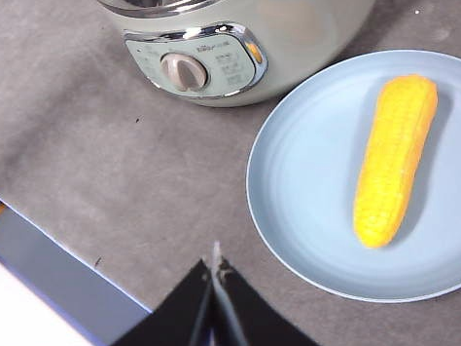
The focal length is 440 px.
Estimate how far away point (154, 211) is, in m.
0.415
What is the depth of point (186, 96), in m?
0.385
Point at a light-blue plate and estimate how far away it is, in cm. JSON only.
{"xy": [303, 146], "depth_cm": 37.4}
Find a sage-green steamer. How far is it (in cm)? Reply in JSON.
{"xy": [284, 10], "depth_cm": 31.7}
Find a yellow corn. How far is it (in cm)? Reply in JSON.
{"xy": [396, 158], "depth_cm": 29.9}
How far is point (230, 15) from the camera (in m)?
0.311
